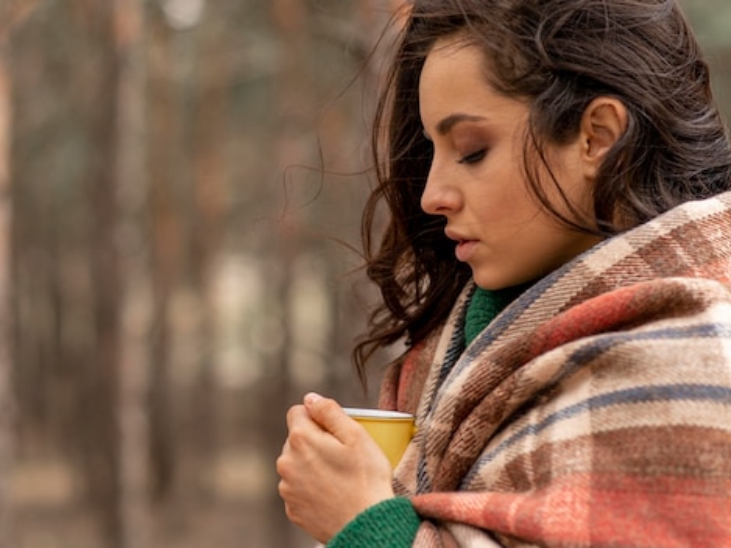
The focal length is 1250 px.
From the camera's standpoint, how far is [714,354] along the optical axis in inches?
58.3

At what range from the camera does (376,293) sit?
4747 millimetres

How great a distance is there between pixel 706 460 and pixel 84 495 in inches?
623

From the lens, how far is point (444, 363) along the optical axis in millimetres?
1835

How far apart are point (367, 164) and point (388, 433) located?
146 cm

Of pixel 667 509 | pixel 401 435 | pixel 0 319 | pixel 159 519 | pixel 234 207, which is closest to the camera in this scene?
pixel 667 509

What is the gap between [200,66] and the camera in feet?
60.2

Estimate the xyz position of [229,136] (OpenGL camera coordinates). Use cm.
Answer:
(-225, 229, -2076)

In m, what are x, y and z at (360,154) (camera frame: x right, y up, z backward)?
(-0.01, 0.31, -3.29)

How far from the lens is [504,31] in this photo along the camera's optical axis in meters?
1.68

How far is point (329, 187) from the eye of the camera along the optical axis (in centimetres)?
1193

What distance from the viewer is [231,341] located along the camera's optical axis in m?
25.8

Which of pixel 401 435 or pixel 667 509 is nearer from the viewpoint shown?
pixel 667 509

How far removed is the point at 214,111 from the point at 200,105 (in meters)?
0.42

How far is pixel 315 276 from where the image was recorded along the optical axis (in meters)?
19.8

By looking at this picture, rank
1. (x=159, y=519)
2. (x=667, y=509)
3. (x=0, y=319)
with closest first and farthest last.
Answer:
1. (x=667, y=509)
2. (x=0, y=319)
3. (x=159, y=519)

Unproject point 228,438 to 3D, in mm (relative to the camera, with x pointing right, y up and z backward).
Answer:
(-2646, -3172, -24111)

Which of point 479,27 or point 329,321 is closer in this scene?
point 479,27

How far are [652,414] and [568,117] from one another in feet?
1.35

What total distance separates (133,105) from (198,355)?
12.4 m

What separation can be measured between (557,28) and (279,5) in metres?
13.2

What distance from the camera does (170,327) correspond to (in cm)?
1848
